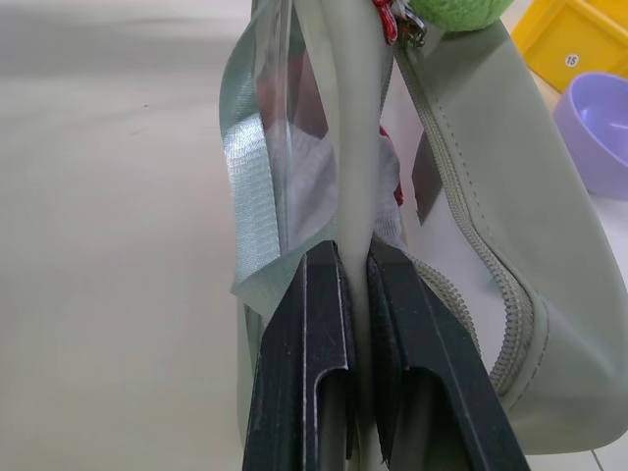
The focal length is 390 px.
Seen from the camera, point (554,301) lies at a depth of 0.091 metres.
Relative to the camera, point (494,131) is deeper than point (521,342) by 0.035 metres.
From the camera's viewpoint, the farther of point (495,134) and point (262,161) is point (262,161).
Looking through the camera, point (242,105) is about 0.190 metres away.
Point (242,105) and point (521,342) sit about 0.159 metres from each other.
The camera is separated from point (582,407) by 0.082 metres.
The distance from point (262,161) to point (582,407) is 0.140 metres.
